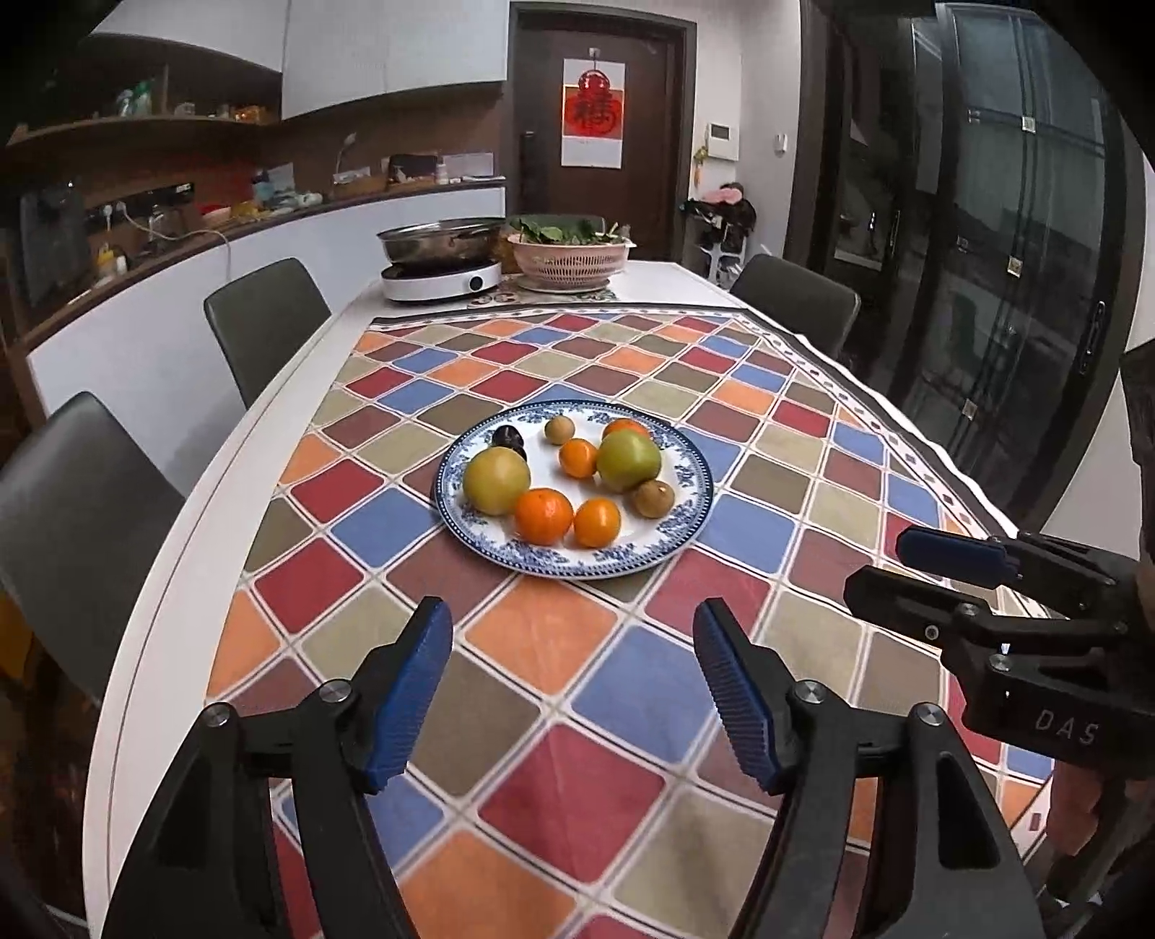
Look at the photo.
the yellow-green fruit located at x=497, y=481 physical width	4.3 cm.
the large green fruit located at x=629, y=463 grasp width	4.8 cm.
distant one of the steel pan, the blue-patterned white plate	The steel pan.
